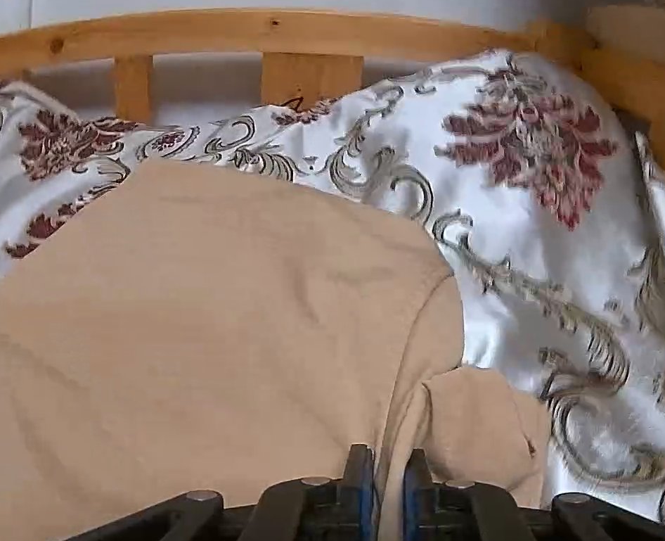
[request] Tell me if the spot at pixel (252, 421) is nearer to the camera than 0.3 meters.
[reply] yes
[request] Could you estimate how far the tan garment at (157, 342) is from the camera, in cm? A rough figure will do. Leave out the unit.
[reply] 17
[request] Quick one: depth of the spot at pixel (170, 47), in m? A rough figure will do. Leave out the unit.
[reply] 0.57
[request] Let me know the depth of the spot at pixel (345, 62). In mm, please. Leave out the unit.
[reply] 582
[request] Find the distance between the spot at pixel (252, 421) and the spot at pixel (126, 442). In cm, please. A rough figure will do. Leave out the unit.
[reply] 4
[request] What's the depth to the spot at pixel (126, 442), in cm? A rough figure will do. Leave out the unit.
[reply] 14
